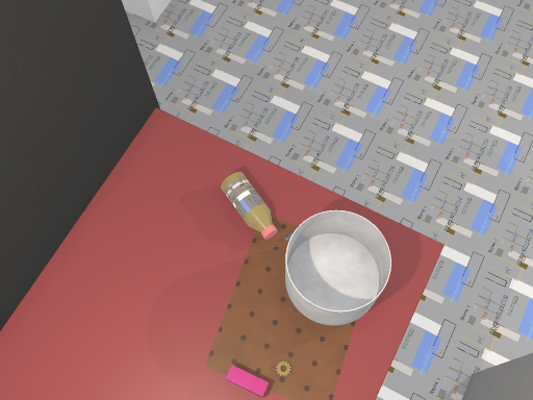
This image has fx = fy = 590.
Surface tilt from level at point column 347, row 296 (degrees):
0
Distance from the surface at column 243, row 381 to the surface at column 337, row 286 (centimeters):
25
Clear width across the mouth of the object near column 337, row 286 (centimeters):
18
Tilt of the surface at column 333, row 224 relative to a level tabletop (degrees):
90
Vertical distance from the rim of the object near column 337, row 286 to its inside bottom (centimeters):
12
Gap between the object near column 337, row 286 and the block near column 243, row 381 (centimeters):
14
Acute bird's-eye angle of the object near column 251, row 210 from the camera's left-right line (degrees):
56
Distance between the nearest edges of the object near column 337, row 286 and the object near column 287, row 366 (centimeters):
9
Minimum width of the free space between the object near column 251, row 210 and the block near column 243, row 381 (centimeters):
25
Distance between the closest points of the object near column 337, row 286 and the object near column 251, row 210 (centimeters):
5
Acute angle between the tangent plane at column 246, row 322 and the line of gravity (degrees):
90
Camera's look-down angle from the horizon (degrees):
68
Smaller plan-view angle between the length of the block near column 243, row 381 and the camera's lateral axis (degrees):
25
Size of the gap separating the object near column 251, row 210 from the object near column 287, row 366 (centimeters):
23
